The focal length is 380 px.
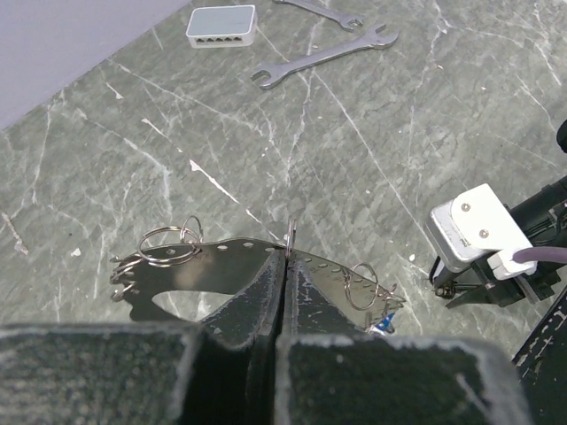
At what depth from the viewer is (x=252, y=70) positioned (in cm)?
57.6

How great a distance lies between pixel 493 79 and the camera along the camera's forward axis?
1.646 ft

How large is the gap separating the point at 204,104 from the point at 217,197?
16.1 cm

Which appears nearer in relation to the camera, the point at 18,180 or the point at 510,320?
the point at 510,320

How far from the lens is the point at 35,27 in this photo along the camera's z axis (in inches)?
21.70

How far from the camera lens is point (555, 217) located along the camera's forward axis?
258 mm

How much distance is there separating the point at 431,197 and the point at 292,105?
0.226m

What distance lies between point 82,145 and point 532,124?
60.7cm

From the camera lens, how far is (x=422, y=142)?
474mm

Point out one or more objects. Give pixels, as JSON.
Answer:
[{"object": "blue-tagged key", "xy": [387, 323]}, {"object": "keyring", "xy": [169, 260]}]

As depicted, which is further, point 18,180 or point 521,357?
point 18,180

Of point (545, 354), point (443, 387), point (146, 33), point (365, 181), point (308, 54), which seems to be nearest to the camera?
point (443, 387)

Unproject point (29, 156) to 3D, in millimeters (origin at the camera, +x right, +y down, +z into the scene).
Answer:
(-362, -80, 564)

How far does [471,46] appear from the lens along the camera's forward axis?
535 millimetres

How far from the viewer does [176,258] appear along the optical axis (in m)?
0.154

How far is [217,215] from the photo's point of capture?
47.1 cm

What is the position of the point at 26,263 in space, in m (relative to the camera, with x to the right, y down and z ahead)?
(-0.314, 0.062, 0.483)

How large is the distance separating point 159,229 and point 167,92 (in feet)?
0.750
